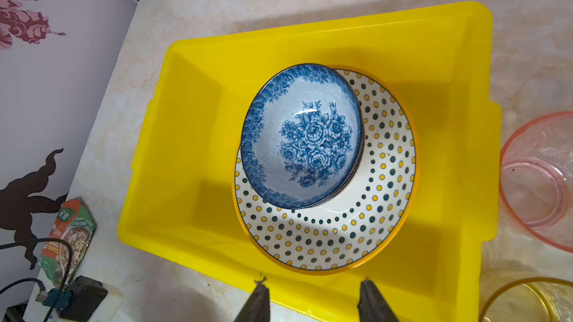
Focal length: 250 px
**Question:** How much does the wrist need to advance for the fingertips to be even with the dotted plate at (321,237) in inches?
**Answer:** 5.2 in

**Question:** Project the fingertip-to-yellow plastic bin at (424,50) vector onto the approach axis: how long is it in inches?
**Answer:** 7.5 in

**Question:** So if I just push forward from here, do I pass within 1 in of the blue floral bowl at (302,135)?
**Answer:** Yes

**Question:** In the gripper's frame, where vertically is the yellow plastic bin compared with the gripper's line of pointing in inches?
**Answer:** Up: 2.5 in

**Question:** What is the distance between the camera and the blue floral bowl in inches?
**Answer:** 10.2 in

**Question:** The gripper needs to line up with the yellow plastic bin; what side-to-side move does that take in inches?
**Answer:** Right: 4.3 in

